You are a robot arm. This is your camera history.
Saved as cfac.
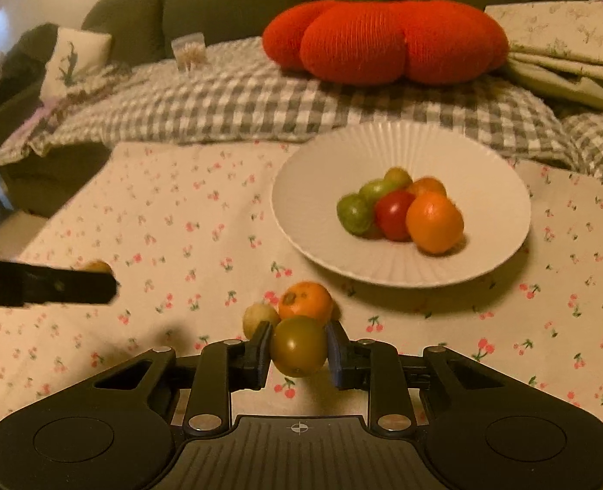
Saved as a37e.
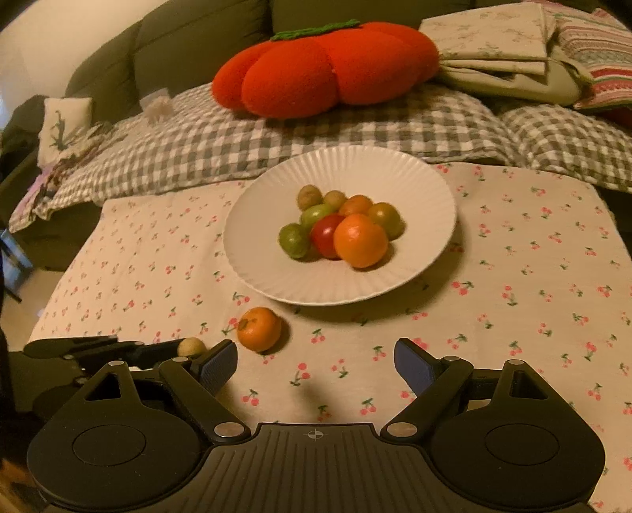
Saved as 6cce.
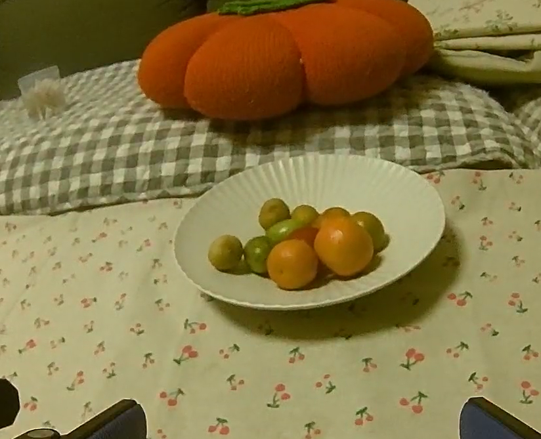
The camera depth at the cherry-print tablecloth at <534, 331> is 291 millimetres.
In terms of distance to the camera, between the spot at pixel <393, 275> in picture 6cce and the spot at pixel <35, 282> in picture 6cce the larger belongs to the spot at pixel <35, 282> in picture 6cce.
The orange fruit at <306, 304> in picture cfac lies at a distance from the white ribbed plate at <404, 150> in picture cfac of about 200 millimetres.
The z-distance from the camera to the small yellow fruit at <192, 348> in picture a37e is 213 millimetres.
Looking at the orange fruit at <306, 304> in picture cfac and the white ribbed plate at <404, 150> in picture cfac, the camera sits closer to the orange fruit.
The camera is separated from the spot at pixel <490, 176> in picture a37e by 283 millimetres.
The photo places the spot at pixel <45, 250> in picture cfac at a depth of 332 millimetres.
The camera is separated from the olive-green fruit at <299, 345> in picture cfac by 123 millimetres.
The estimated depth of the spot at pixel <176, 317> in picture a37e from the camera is 268 millimetres.
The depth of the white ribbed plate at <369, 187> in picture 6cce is 437 millimetres.
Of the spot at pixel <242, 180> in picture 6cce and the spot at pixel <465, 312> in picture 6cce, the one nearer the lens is the spot at pixel <465, 312> in picture 6cce.
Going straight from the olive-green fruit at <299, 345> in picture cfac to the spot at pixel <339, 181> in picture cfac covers 204 millimetres.
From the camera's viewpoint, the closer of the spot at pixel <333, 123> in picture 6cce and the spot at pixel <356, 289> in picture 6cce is the spot at pixel <356, 289> in picture 6cce.
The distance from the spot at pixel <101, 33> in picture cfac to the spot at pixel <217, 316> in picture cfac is 1337 millimetres.
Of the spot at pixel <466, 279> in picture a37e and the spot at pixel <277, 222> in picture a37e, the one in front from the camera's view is the spot at pixel <466, 279> in picture a37e.
